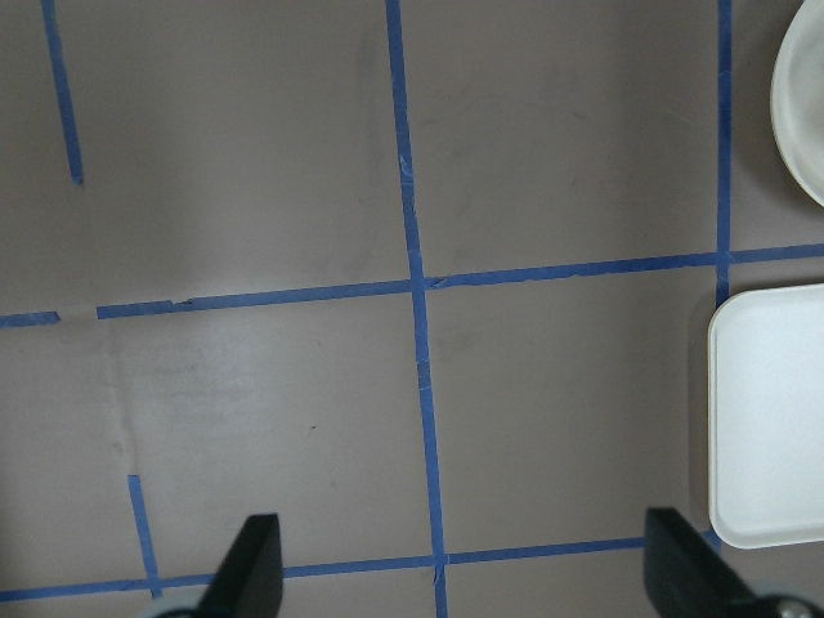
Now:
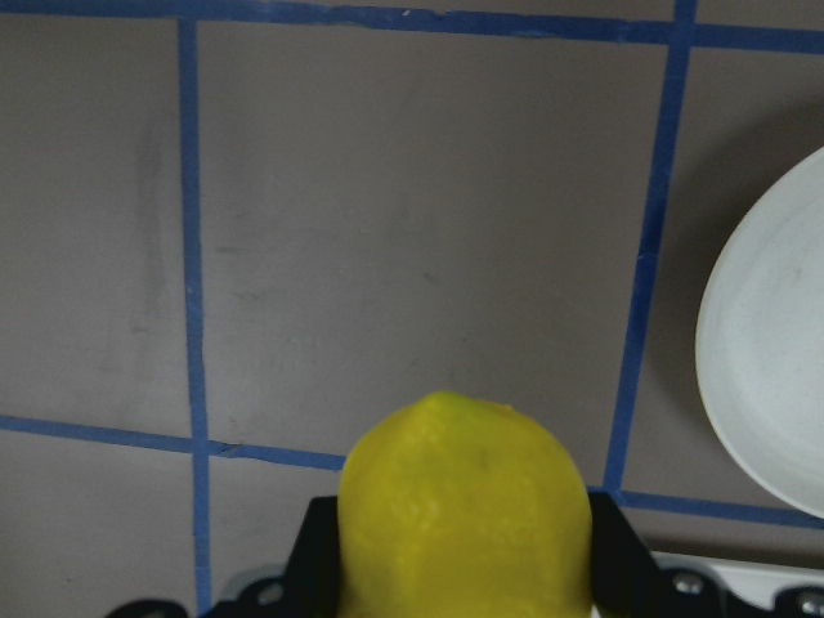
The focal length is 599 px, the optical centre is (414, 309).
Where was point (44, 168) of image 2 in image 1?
[281, 83]
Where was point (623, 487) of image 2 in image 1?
[731, 248]
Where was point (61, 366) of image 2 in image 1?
[301, 241]
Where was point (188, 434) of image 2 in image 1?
[407, 276]
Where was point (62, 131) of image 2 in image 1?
[295, 53]
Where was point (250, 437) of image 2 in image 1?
[456, 268]
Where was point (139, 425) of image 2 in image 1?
[368, 277]
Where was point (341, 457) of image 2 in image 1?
[527, 270]
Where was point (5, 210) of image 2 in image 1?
[251, 122]
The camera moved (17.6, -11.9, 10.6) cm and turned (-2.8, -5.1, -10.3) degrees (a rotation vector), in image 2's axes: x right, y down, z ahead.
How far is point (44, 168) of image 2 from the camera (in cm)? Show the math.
In image 1: (281, 83)
Lens distortion: small
Corrected for the turn = (281, 83) rotated by (2.8, 5.1, 10.3) degrees = (379, 36)
Parallax in x = 379 − 44 = 335 px
Pixels from centre = 379 − 414 = -35 px
Depth = (focal length × move right − pixels from centre × move ahead) / parallax = (599 × 17.6 − (-35) × 10.6) / 335 = (10542.4 − (-371)) / 335 = 10913.4 / 335 = 32.6 cm
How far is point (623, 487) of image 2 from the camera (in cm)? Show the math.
In image 1: (731, 248)
Lens distortion: small
Corrected for the turn = (731, 248) rotated by (2.8, 5.1, 10.3) degrees = (813, 280)
Parallax in y = 280 − 487 = -207 px
Pixels from centre = 280 − 309 = -29 px
Depth = (focal length × move down − pixels from centre × move ahead) / parallax = (599 × (-11.9) − (-29) × 10.6) / (-207) = (-7128.1 − (-307.4)) / (-207) = -6820.7 / (-207) = 33.0 cm
